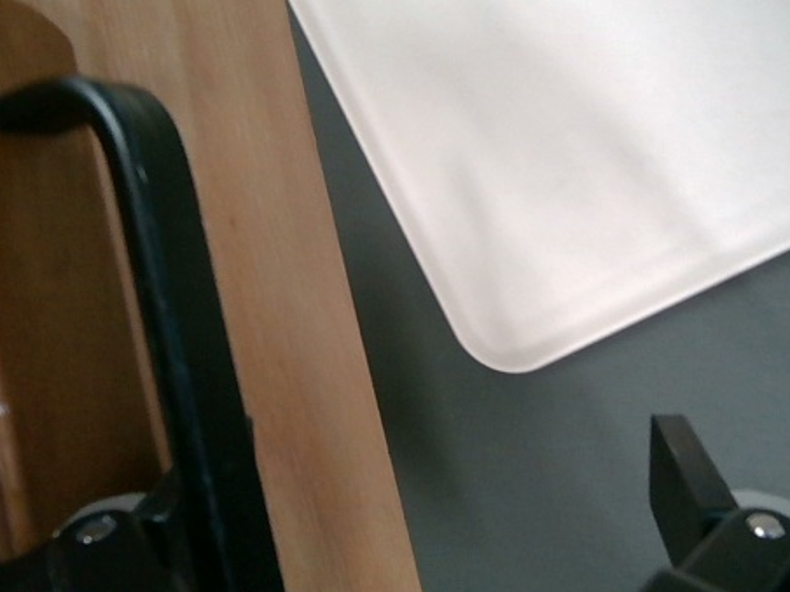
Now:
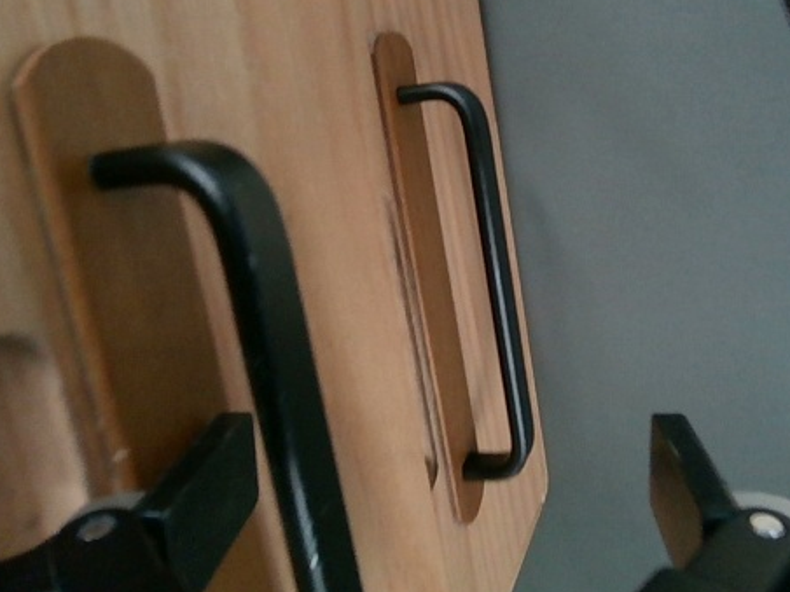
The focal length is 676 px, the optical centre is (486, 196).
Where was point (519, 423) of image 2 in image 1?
hidden
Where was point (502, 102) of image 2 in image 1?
hidden
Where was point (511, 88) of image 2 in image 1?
hidden
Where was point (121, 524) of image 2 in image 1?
on the gripper
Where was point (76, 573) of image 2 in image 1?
on the gripper
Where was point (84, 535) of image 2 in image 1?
on the gripper
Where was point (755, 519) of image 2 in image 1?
on the gripper
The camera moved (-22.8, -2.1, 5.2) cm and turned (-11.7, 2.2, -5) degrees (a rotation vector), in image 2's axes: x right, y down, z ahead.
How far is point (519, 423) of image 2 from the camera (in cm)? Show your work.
In image 1: hidden, so can't triangulate
Depth ≈ 27.6 cm
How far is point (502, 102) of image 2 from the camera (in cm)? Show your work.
In image 1: hidden, so can't triangulate
Depth ≈ 38.9 cm
